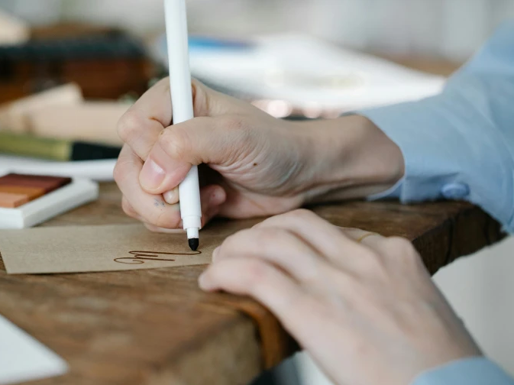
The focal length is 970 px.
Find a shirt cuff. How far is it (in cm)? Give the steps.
Pixel: (416, 150)
Edge pixels: (399, 104), (434, 199)
Size in the image = √((434 − 399)² + (199 − 104)²) = 101 px
Real size ≈ 5.9 cm
Distance from the camera = focal length × real size / size in the image = 970 × 5.9 / 101 = 56.7 cm
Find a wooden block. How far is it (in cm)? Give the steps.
Pixel: (79, 121)
Edge pixels: (27, 122), (118, 120)
Size in the image = √((118 − 27)² + (122 − 120)²) = 91 px
Real size ≈ 6.5 cm
Distance from the camera = focal length × real size / size in the image = 970 × 6.5 / 91 = 69.3 cm
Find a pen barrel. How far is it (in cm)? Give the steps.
Pixel: (190, 200)
Edge pixels: (190, 168), (190, 228)
Size in the image = 228 − 168 = 60 px
Real size ≈ 3.0 cm
Distance from the camera = focal length × real size / size in the image = 970 × 3.0 / 60 = 48.5 cm
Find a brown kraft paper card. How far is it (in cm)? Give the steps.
Pixel: (107, 247)
Edge pixels: (1, 251), (256, 221)
Size in the image = √((256 − 1)² + (251 − 221)²) = 257 px
Real size ≈ 12.6 cm
Distance from the camera = focal length × real size / size in the image = 970 × 12.6 / 257 = 47.6 cm
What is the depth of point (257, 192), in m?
0.532
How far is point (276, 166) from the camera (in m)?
0.513
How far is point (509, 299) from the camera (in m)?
0.957
